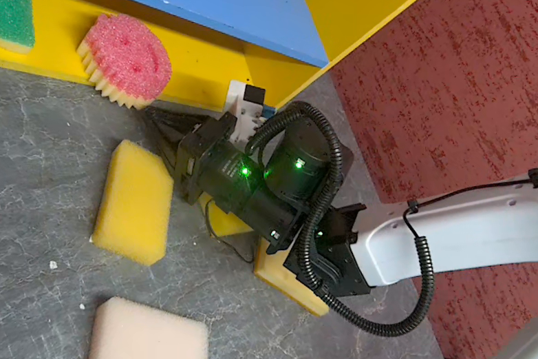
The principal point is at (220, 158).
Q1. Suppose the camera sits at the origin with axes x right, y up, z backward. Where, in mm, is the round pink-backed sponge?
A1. (-102, 100, -533)

